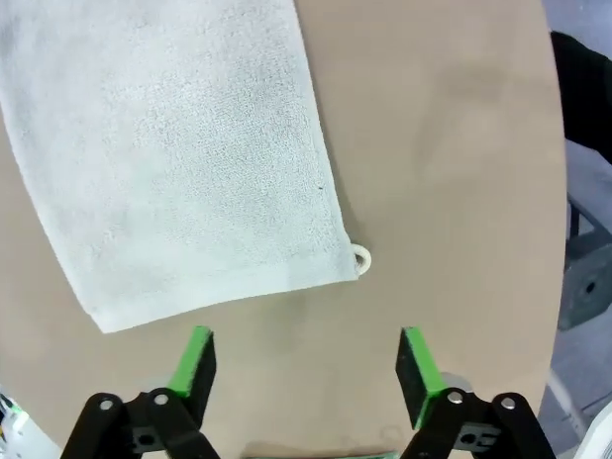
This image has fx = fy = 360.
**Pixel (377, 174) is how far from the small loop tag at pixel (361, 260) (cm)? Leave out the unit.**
5.4

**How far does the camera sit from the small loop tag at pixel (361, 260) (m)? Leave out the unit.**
0.215

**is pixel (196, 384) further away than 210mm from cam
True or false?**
false

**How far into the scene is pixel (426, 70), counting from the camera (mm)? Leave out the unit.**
169

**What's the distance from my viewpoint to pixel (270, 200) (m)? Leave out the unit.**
0.198

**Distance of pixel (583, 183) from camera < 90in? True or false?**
true

